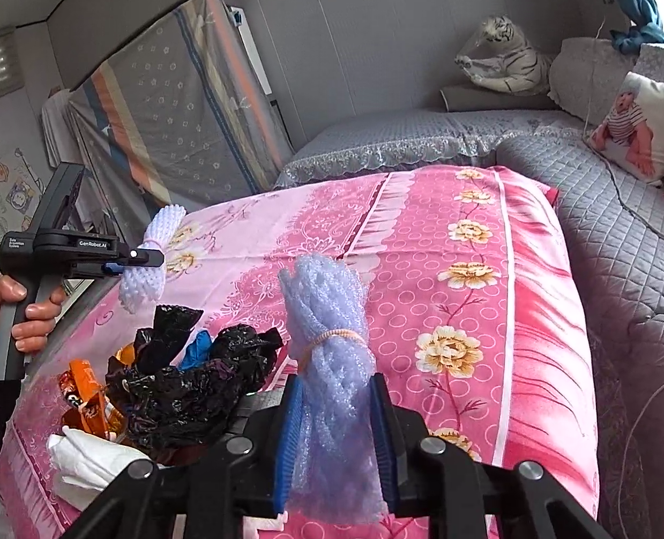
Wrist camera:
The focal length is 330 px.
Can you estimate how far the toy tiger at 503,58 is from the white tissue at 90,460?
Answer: Around 2266 mm
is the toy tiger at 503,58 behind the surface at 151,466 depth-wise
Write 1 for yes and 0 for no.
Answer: 1
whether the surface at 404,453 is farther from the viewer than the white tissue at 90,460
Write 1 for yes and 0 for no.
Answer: 0
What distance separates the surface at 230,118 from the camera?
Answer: Around 1786 mm
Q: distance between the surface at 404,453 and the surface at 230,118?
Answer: Around 2069 mm
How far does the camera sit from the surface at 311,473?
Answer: Around 101 mm
